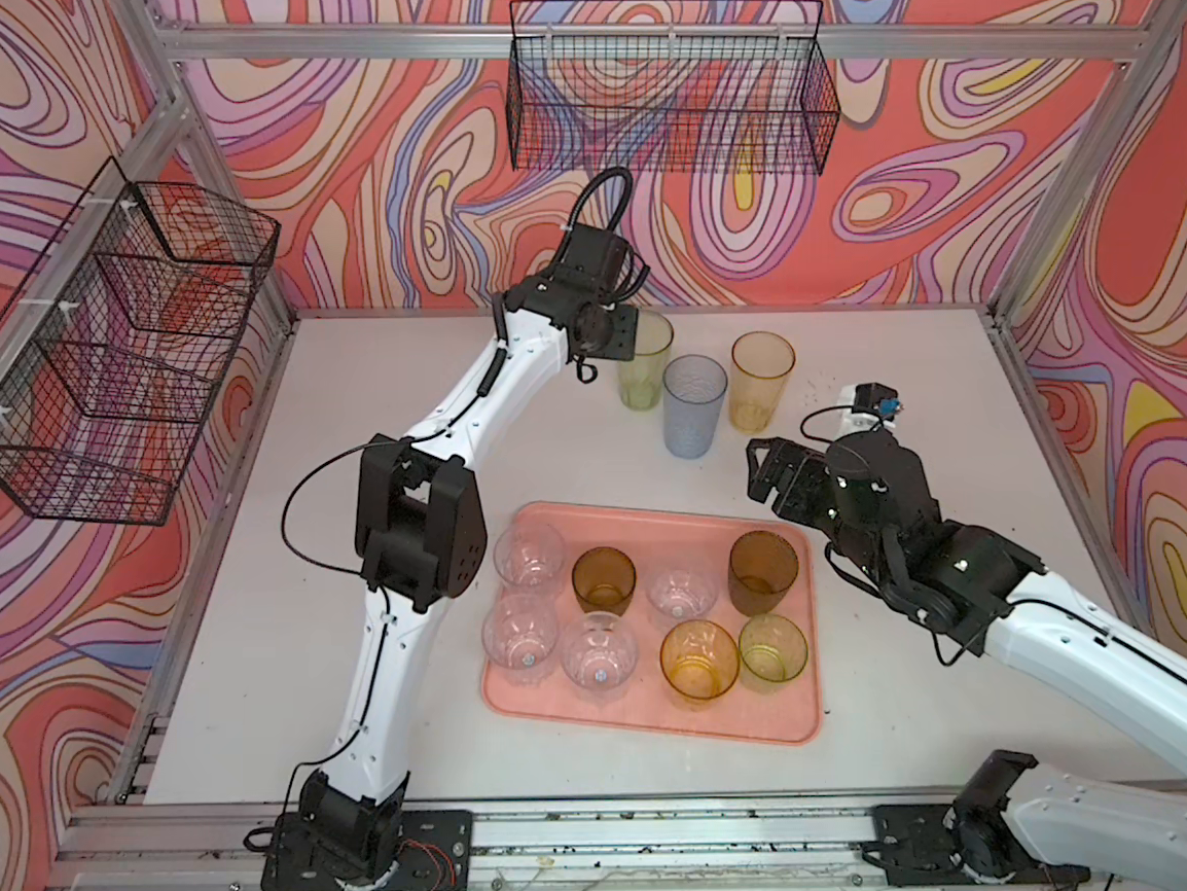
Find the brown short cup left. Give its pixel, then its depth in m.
(604, 574), 0.872 m
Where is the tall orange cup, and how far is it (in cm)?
(761, 361), 98.9 cm
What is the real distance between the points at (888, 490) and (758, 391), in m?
0.45
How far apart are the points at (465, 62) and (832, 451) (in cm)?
68.8
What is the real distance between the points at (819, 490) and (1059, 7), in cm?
68.9
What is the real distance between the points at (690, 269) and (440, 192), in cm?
40.7
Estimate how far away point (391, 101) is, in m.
0.99
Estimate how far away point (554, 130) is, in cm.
103.2
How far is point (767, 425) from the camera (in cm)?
107.4
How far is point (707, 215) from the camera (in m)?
1.14
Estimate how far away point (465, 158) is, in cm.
106.4
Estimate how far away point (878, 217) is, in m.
1.15
